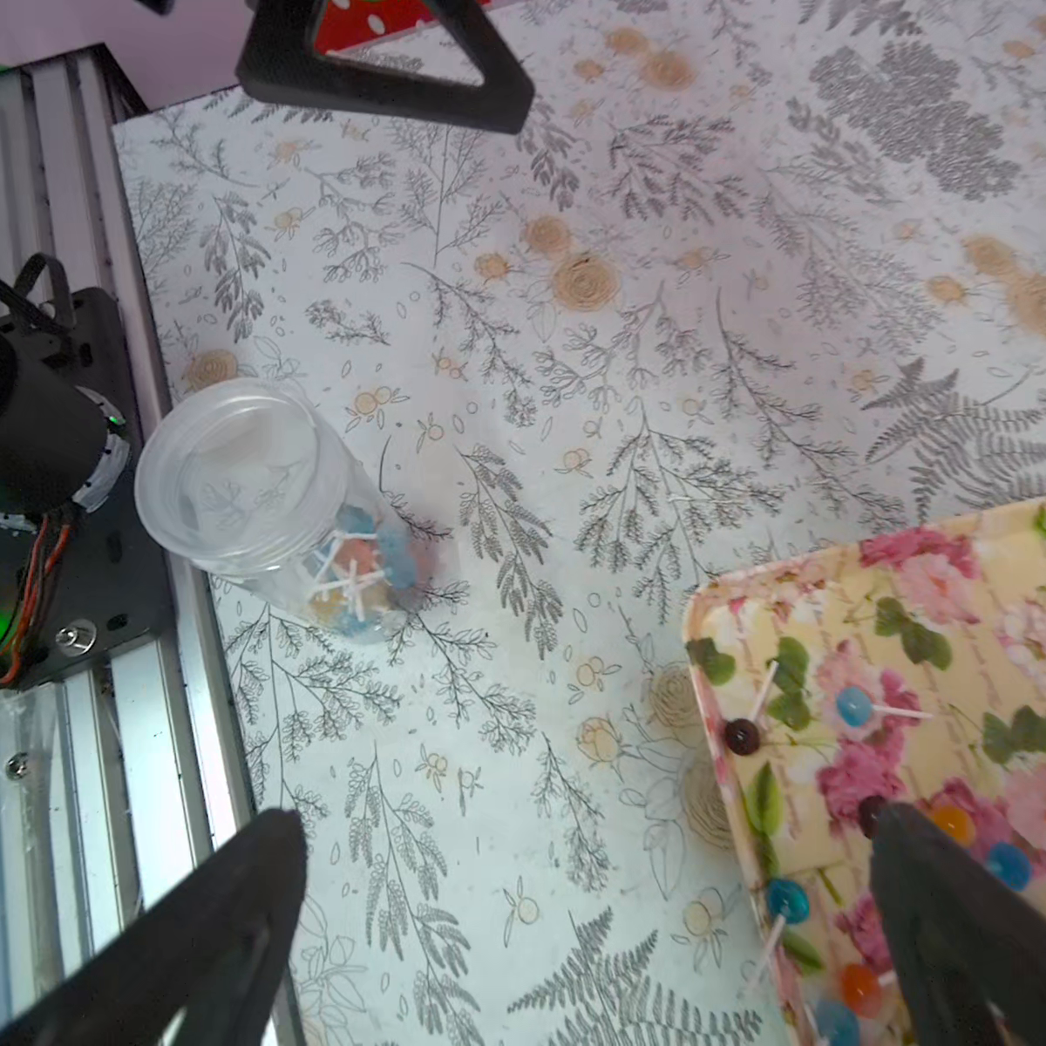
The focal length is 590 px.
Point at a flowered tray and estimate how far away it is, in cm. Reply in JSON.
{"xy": [996, 622], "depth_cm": 26.8}
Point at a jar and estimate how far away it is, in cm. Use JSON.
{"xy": [258, 499], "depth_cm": 16.7}
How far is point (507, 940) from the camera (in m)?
0.229
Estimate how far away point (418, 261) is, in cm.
35.1
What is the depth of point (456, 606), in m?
0.276
